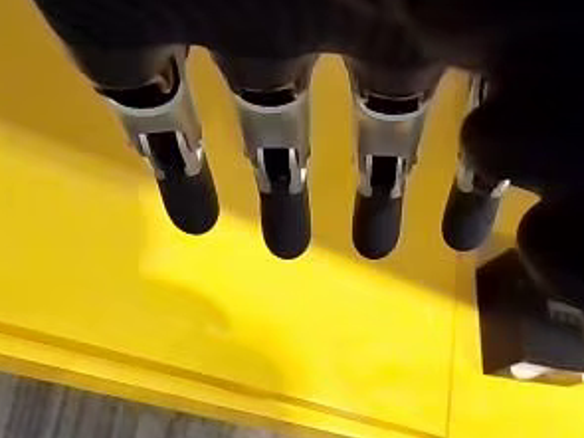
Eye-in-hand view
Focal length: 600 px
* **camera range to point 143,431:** 56.7 centimeters
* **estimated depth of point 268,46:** 9.1 centimeters
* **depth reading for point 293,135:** 15.9 centimeters
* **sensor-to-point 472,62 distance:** 6.9 centimeters
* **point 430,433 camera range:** 41.3 centimeters
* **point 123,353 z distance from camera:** 36.2 centimeters
